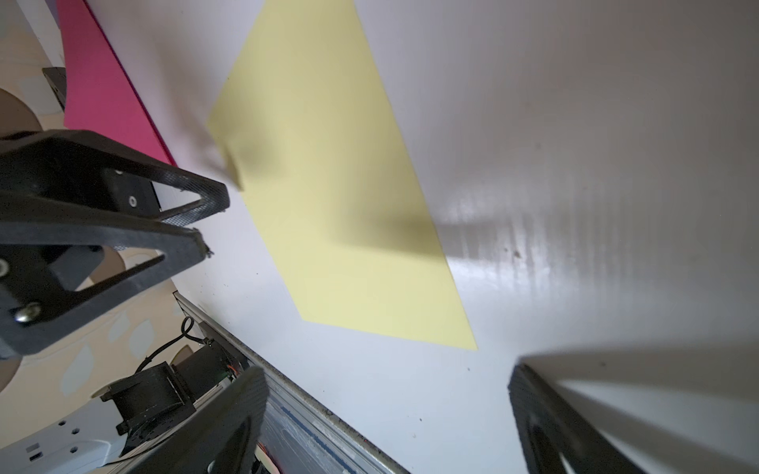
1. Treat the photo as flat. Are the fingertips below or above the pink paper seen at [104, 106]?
Below.
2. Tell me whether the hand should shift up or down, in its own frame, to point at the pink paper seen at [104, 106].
Up.
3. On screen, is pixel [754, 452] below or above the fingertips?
Below.
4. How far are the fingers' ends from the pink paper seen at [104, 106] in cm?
Roughly 33.6 centimeters.
